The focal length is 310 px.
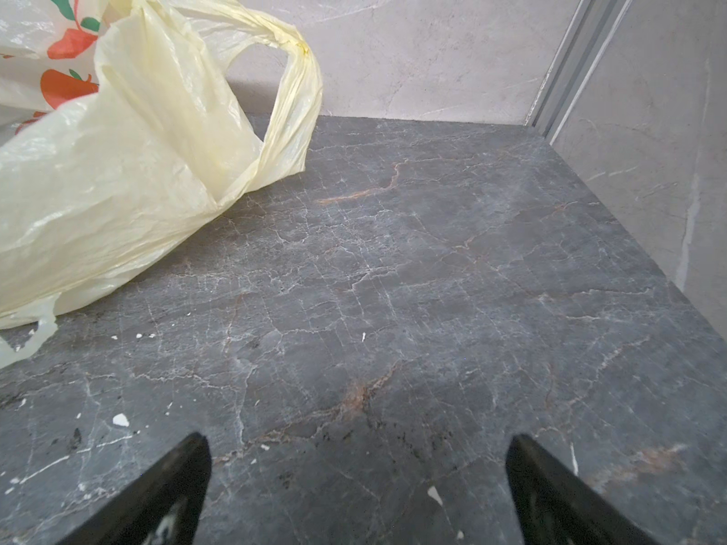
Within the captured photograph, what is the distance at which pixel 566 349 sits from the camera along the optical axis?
20.5 cm

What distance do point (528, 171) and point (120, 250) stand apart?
0.370 meters

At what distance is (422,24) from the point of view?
0.362m

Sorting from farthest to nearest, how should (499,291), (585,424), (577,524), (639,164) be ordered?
1. (639,164)
2. (499,291)
3. (585,424)
4. (577,524)

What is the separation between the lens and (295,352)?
18.8 cm

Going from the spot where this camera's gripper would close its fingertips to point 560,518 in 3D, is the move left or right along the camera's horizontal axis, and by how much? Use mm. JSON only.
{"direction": "right", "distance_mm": 48}

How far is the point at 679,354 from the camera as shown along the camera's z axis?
0.689 ft

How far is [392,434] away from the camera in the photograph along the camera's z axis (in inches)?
6.43

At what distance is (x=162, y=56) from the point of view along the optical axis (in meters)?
0.187

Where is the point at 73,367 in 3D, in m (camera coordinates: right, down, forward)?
(-0.164, 0.050, 0.171)

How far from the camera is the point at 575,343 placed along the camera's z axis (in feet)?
0.685

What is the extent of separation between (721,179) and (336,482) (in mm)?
390

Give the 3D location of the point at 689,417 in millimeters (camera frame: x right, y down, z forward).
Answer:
(194, 80, 183)

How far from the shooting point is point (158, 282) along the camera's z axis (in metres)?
0.210

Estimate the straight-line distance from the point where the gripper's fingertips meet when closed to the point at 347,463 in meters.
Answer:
0.071

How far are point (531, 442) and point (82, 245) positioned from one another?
19.2cm

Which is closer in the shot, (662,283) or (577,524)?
(577,524)

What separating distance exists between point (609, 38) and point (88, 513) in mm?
593

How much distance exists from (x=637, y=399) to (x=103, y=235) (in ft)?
1.001

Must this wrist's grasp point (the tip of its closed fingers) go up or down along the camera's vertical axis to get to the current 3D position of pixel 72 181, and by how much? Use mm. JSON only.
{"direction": "up", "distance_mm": 85}

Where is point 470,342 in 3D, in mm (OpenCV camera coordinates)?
(70, 44, 202)

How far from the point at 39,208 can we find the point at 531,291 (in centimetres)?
28.3

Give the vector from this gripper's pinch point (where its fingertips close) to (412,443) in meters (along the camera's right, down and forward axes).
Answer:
(0.028, 0.035, 0.067)

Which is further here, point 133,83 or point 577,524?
point 133,83

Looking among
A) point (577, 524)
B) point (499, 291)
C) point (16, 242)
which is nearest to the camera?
point (577, 524)

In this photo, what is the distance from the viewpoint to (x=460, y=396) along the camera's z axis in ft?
0.589

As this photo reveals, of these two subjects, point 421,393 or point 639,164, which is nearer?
point 421,393
